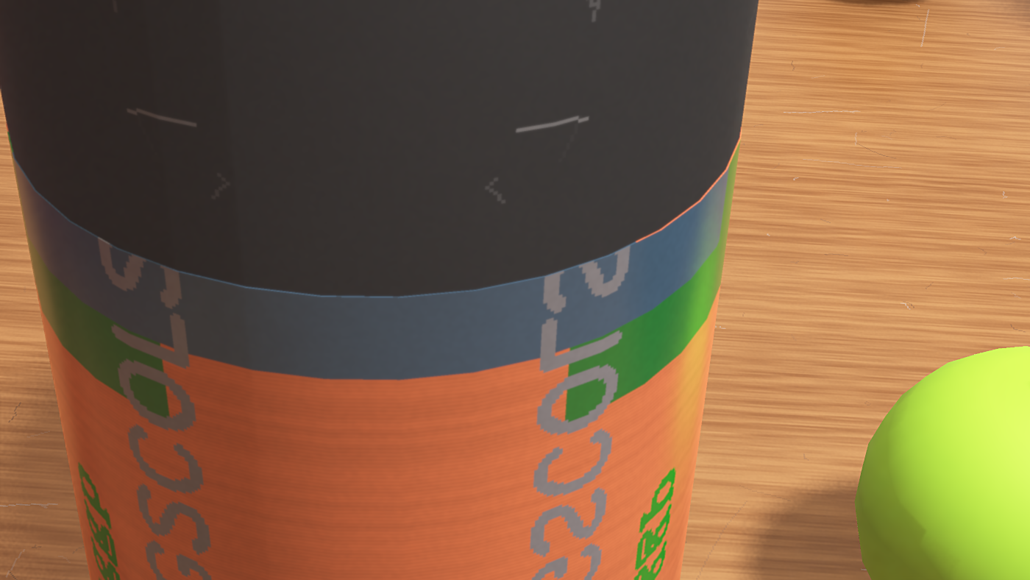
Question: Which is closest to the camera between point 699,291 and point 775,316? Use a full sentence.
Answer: Depth-wise, of point 699,291 and point 775,316, the nearer is point 699,291.

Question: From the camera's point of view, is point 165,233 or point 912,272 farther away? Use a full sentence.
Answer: Of the two, point 912,272 and point 165,233, the farther is point 912,272.

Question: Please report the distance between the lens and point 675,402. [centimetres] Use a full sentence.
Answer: Point 675,402 lies at roughly 15.9 cm from the camera.

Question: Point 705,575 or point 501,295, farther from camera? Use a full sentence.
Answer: Of point 705,575 and point 501,295, the more remote from the camera is point 705,575.

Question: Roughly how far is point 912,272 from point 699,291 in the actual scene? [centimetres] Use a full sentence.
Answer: The real-world distance between point 912,272 and point 699,291 is approximately 26.1 cm.

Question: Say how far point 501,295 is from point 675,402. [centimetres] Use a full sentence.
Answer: The straight-line distance between point 501,295 and point 675,402 is 3.3 cm.

